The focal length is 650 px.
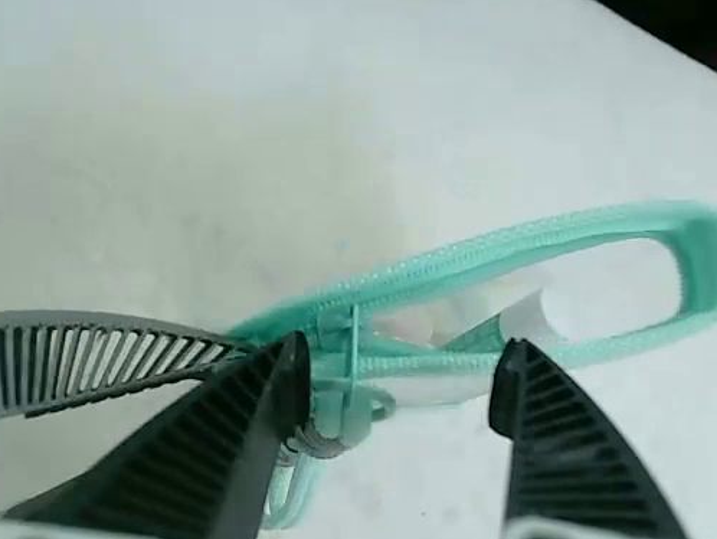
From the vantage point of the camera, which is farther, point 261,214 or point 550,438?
point 261,214

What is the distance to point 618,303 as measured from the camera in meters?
0.383

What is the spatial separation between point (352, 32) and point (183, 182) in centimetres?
14.6

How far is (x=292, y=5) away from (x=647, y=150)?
243 millimetres

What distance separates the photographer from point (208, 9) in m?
0.400

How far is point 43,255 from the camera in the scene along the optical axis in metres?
0.346

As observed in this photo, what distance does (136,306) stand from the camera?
0.345 metres

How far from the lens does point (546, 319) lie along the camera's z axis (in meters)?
0.267

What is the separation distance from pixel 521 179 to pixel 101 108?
0.830 feet

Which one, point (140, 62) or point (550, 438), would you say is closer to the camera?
point (550, 438)

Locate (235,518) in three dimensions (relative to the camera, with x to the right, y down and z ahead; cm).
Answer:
(-1.8, 3.6, 9.6)

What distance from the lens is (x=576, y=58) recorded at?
1.398ft

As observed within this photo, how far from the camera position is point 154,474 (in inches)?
3.68

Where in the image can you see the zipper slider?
(333,336)

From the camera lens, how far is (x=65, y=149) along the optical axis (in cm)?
36.4

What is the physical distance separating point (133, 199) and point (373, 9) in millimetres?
196

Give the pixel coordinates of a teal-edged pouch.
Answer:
(556, 242)

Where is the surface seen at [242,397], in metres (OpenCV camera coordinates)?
(-0.021, 0.023, 0.115)
